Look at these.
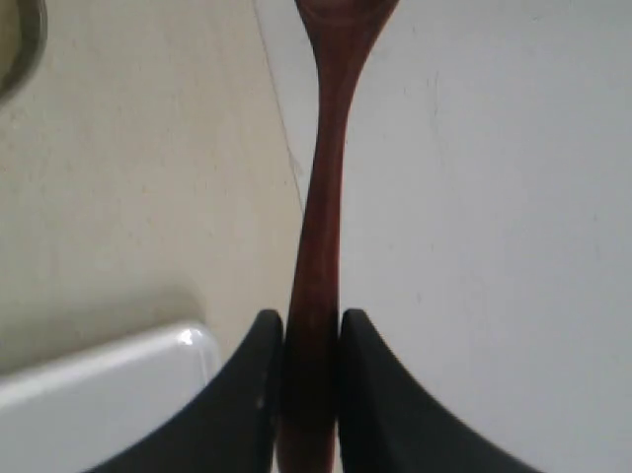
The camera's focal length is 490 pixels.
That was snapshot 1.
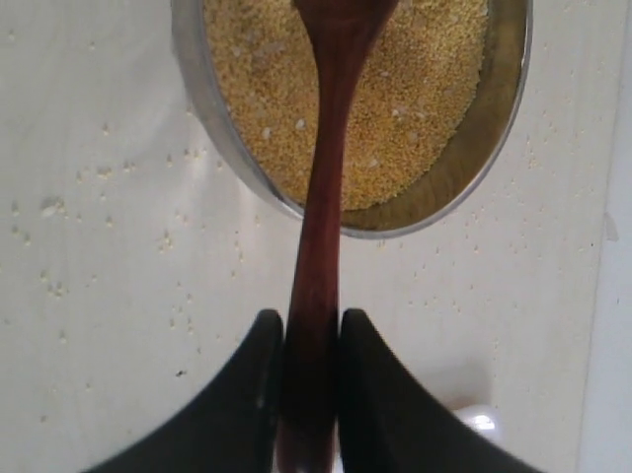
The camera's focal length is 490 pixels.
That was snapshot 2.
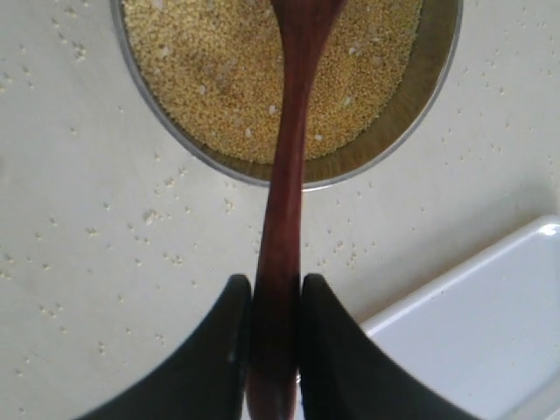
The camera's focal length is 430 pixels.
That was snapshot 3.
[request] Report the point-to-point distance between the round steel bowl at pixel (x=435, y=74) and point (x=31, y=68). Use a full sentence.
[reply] In the real scene, the round steel bowl at pixel (x=435, y=74) and point (x=31, y=68) are separated by 17.3 cm, point to point.
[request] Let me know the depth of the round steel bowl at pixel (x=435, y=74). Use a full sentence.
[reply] From where the picture was taken, the round steel bowl at pixel (x=435, y=74) is about 18.6 cm away.
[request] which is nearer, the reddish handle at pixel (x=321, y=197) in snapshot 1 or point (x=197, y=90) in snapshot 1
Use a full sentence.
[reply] Of the two, the reddish handle at pixel (x=321, y=197) in snapshot 1 and point (x=197, y=90) in snapshot 1, the one nearest the camera is the reddish handle at pixel (x=321, y=197) in snapshot 1.
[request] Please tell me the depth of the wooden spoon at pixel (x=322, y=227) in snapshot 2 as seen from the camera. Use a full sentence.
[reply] From the lens, the wooden spoon at pixel (x=322, y=227) in snapshot 2 is about 10.8 cm away.
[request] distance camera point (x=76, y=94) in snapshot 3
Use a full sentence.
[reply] The depth of point (x=76, y=94) in snapshot 3 is 19.4 cm.
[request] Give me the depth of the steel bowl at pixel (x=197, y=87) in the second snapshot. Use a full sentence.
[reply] The depth of the steel bowl at pixel (x=197, y=87) in the second snapshot is 12.5 cm.
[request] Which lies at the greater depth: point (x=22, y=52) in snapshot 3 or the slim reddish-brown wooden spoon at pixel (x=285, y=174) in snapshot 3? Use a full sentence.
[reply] Comparing point (x=22, y=52) in snapshot 3 with the slim reddish-brown wooden spoon at pixel (x=285, y=174) in snapshot 3, the object at greater depth is point (x=22, y=52) in snapshot 3.
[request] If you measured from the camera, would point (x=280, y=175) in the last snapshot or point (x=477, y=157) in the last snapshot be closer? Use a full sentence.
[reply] In the comparison between point (x=280, y=175) in the last snapshot and point (x=477, y=157) in the last snapshot, the closer to the camera is point (x=280, y=175) in the last snapshot.
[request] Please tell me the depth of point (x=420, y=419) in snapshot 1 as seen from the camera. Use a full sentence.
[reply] The distance from the camera to point (x=420, y=419) in snapshot 1 is 7.4 cm.
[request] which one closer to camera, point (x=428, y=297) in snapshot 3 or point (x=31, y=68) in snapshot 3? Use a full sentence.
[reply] Between point (x=428, y=297) in snapshot 3 and point (x=31, y=68) in snapshot 3, the one that comes first in depth is point (x=31, y=68) in snapshot 3.
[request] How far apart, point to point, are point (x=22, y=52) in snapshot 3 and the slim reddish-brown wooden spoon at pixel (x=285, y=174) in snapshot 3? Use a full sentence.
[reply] The slim reddish-brown wooden spoon at pixel (x=285, y=174) in snapshot 3 lies at a distance from point (x=22, y=52) in snapshot 3 of about 14.2 cm.
